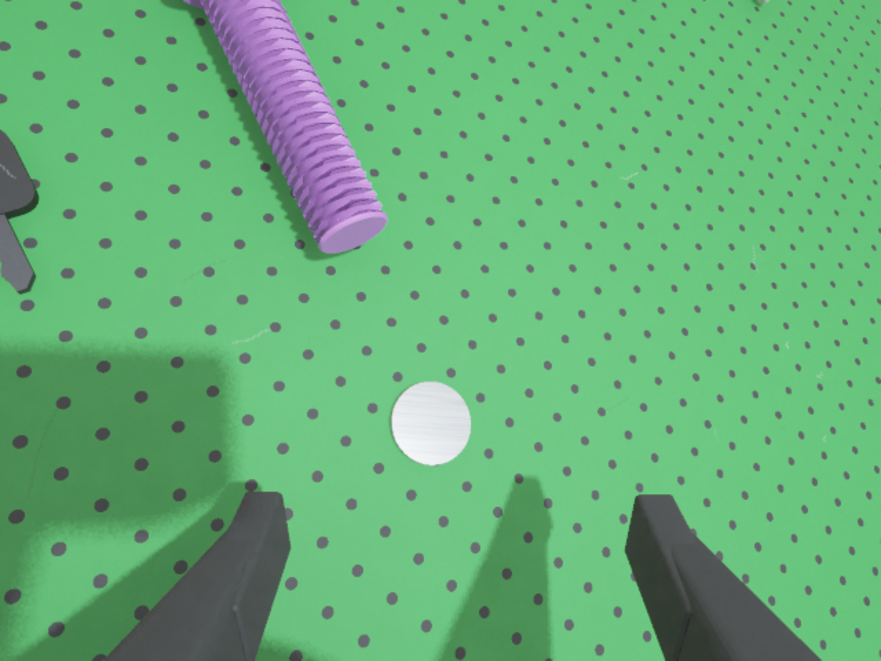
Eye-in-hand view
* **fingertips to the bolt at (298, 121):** 10.2 cm
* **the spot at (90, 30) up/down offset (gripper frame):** 9.4 cm up
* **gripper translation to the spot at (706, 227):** 9.4 cm to the right; 3.1 cm up; 11.6 cm forward
